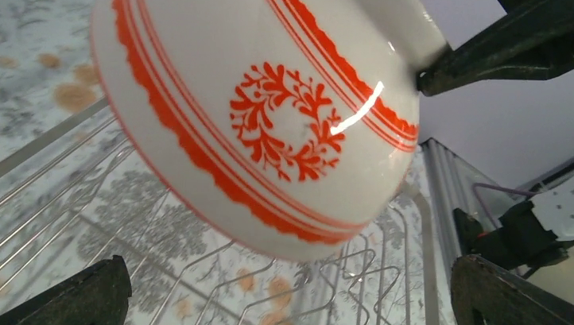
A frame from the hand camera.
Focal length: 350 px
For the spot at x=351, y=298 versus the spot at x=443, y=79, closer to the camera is the spot at x=443, y=79.
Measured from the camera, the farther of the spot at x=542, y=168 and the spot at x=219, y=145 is the spot at x=542, y=168.
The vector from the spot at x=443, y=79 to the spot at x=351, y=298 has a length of 359 mm.
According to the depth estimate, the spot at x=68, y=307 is 71 mm from the camera.
